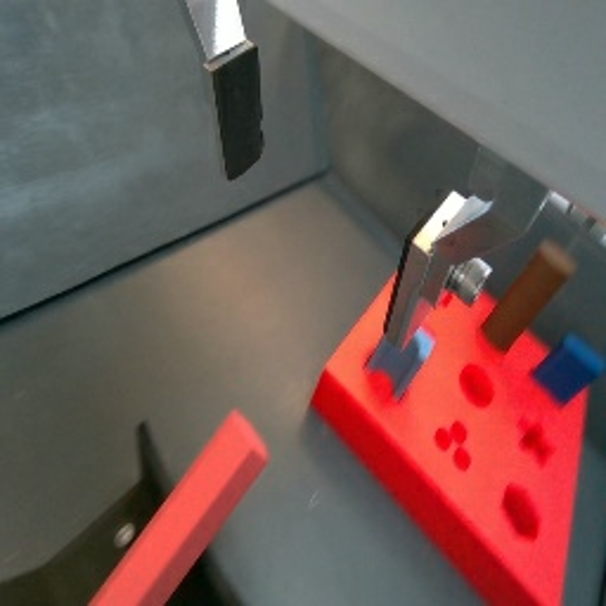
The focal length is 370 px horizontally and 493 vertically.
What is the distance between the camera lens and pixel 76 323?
350mm

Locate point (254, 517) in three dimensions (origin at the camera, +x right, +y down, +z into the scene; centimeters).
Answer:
(-3.5, 13.3, 30.5)

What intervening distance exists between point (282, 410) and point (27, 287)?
252mm

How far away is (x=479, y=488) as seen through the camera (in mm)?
316

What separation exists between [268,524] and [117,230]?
0.269m

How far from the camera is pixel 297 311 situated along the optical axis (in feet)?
1.419

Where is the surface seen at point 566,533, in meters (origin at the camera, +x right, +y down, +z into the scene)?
(0.234, 0.150, 0.317)

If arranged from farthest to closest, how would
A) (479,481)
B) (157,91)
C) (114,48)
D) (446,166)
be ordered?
1. (446,166)
2. (157,91)
3. (114,48)
4. (479,481)

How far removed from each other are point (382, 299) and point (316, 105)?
0.294 meters

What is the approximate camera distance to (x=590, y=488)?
0.415 m

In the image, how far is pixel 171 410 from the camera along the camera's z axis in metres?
0.332

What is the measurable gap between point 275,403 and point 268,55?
1.217 ft

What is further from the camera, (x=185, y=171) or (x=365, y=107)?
(x=365, y=107)

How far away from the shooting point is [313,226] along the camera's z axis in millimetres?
520

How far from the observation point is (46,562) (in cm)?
25.3

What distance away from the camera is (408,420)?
33.3cm

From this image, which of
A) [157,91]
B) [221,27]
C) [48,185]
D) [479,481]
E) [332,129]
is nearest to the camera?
[221,27]

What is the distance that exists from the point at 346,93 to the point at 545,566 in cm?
49.3

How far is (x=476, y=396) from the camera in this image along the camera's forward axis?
39.6 centimetres

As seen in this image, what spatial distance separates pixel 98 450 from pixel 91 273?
14.2 centimetres

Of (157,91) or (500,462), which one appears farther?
(157,91)

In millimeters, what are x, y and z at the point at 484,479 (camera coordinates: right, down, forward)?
(165, 117, 322)

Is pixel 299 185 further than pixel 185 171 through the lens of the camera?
Yes
